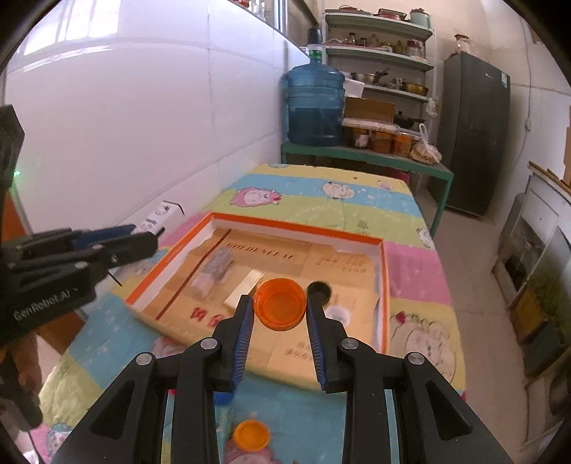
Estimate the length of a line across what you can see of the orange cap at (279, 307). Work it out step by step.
Physical size ≈ 3.1 cm
Opposite edges: (279, 277), (279, 331)
Size in pixels = 331 − 277 = 54 px
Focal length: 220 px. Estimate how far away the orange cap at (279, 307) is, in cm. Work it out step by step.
Distance from the camera = focal length × physical size / size in pixels = 220 × 3.1 / 54 = 12.6 cm
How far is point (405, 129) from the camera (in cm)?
145.5
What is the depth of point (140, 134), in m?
0.281
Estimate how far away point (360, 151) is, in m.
0.868
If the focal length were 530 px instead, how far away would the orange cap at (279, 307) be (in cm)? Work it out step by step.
Distance from the camera = focal length × physical size / size in pixels = 530 × 3.1 / 54 = 30.4 cm
